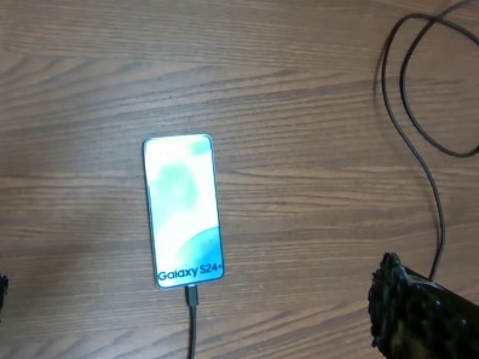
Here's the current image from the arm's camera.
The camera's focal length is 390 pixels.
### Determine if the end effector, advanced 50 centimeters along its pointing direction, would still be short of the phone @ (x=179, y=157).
No.

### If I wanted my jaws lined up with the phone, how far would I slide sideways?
1.4 centimeters left.

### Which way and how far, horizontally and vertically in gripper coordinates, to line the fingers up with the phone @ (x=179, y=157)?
1.4 centimeters left, 12.9 centimeters down.

